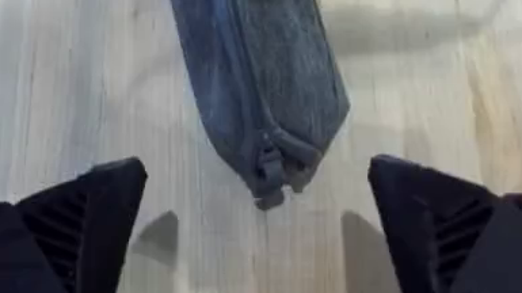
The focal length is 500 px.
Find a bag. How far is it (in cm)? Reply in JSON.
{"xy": [255, 49], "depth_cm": 23.1}
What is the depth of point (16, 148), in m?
0.296
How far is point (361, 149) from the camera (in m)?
0.300
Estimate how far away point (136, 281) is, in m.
0.279
